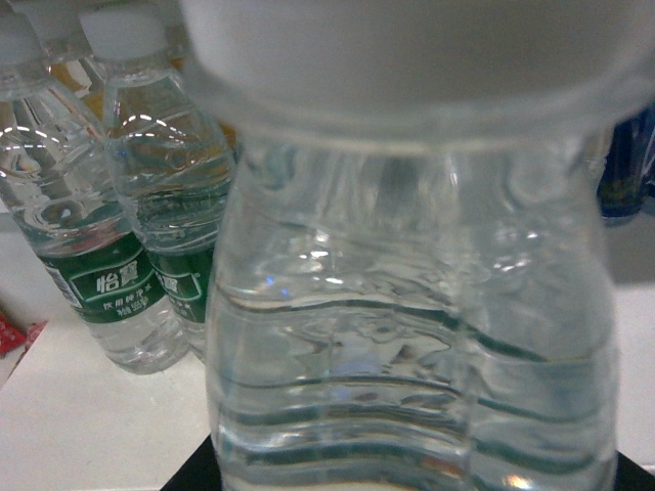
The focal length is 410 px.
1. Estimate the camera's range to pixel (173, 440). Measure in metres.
Around 0.259 metres.
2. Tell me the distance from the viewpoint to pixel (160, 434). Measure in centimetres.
26.4 centimetres.
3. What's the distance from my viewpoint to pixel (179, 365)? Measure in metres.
It's roughly 0.303 metres from the lens.
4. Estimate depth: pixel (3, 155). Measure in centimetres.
It's 20.2 centimetres away.
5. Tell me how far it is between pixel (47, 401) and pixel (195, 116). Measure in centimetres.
The distance is about 24.0 centimetres.
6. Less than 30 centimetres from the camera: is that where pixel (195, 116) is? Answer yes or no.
yes
